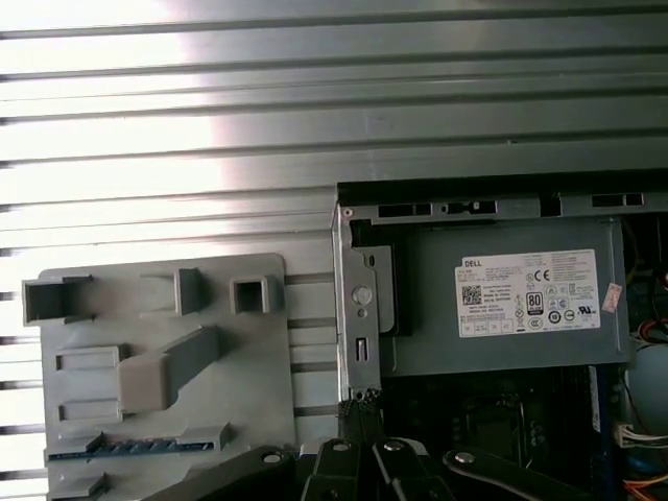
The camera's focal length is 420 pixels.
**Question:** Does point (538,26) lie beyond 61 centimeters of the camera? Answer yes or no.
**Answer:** no

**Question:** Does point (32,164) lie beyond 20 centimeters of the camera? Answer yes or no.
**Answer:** yes

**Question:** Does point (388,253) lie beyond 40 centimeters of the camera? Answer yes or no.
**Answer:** no

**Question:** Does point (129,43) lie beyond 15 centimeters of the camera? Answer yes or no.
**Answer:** yes

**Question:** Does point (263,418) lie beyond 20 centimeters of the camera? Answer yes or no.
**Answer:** yes

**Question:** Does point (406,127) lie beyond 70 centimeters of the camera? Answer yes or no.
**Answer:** no

